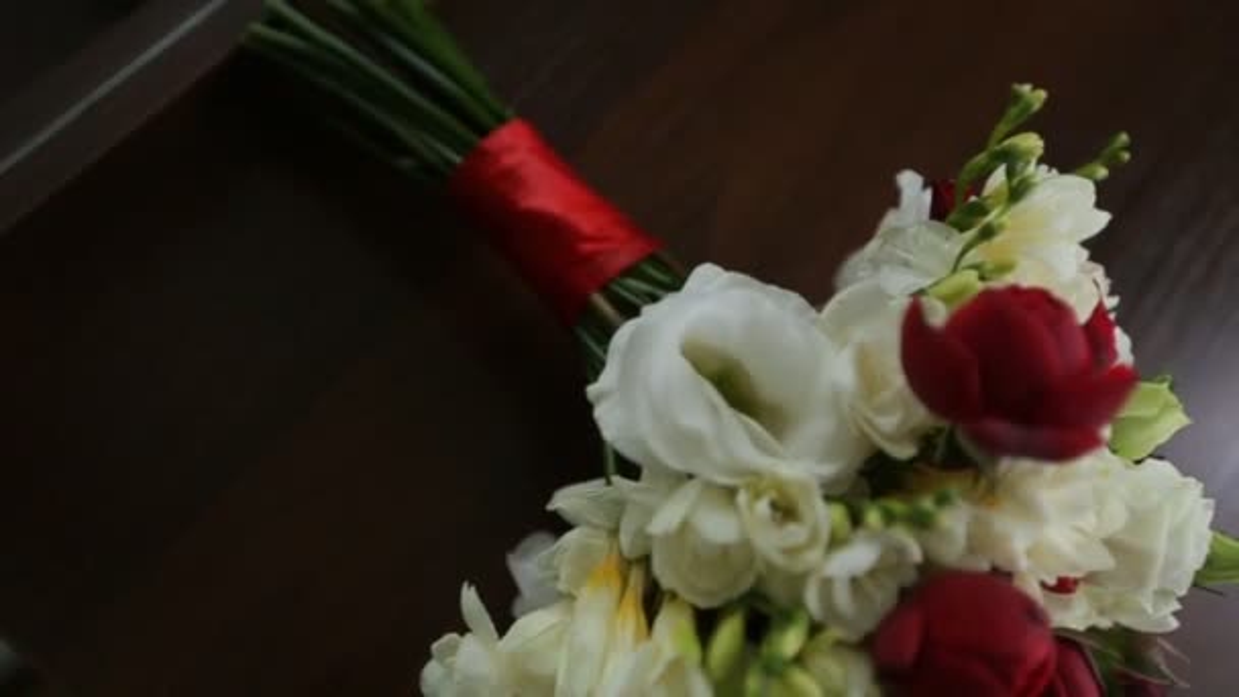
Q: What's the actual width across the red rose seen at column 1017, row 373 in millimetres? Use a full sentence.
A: Measured across, the red rose seen at column 1017, row 373 comes to 52 mm.
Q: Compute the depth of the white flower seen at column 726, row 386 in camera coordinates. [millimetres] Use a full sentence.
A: The camera's distance to the white flower seen at column 726, row 386 comes out to 527 mm.
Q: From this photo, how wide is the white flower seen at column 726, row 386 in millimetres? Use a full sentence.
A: Edge to edge, the white flower seen at column 726, row 386 spans 69 mm.
